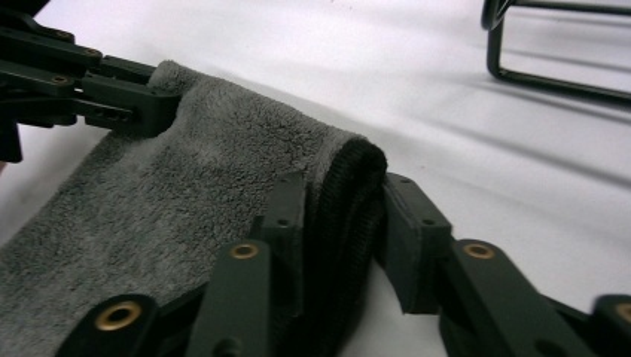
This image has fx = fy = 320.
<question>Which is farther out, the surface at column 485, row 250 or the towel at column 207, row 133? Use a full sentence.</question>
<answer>Seen from the camera, of the surface at column 485, row 250 and the towel at column 207, row 133 the further one is the towel at column 207, row 133.</answer>
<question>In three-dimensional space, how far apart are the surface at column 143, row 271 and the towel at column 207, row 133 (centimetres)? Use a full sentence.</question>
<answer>Going straight from the surface at column 143, row 271 to the towel at column 207, row 133 covers 5.7 centimetres.</answer>
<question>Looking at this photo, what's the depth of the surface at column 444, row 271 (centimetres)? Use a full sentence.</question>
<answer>The surface at column 444, row 271 lies at roughly 6.7 centimetres from the camera.</answer>
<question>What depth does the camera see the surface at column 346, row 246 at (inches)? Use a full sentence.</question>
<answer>The range from the camera to the surface at column 346, row 246 is 3.6 inches.</answer>
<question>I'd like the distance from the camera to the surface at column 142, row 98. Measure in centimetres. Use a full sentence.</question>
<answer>The surface at column 142, row 98 sits 14.9 centimetres from the camera.</answer>
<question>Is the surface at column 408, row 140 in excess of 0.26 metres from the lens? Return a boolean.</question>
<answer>False</answer>
